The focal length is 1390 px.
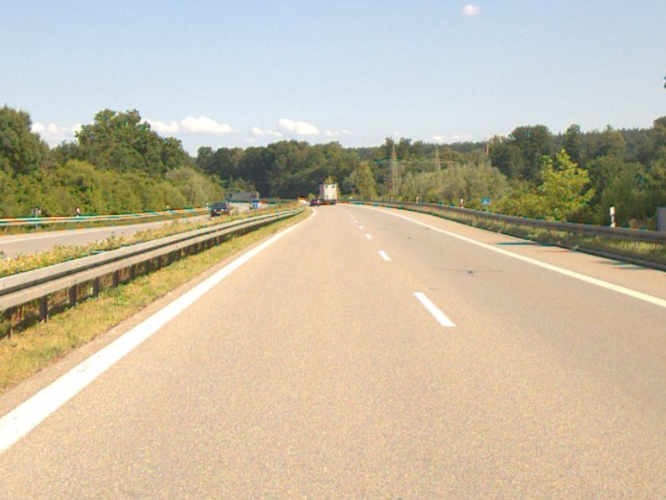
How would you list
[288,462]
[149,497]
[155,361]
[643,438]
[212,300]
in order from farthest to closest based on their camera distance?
[212,300] > [155,361] > [643,438] > [288,462] > [149,497]

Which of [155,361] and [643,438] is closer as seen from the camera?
[643,438]

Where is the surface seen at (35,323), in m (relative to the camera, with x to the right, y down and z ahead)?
(-3.59, 0.84, 16.88)

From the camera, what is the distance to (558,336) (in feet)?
51.8

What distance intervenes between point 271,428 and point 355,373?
2.97 m

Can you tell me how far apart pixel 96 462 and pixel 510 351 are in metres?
6.90

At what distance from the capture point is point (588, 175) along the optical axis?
6627cm

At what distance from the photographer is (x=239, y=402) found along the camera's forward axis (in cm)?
1048

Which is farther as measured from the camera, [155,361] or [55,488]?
[155,361]

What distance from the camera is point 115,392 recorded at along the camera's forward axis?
1093cm

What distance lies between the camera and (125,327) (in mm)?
16361

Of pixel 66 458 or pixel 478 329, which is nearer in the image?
pixel 66 458

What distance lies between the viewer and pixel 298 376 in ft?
39.4

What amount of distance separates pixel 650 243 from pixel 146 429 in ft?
95.2

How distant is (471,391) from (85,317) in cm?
740

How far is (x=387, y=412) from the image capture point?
32.8 ft

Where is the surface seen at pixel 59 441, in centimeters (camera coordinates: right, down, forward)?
(-170, 114, 872)

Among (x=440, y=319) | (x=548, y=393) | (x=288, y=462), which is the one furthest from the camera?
(x=440, y=319)

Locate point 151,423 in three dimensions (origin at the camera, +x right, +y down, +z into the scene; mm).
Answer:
(-1228, 1124, 9500)

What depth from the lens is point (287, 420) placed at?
969 cm

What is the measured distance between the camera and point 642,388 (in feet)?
37.7

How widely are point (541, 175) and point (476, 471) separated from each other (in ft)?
239

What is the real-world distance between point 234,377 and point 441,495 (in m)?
4.88
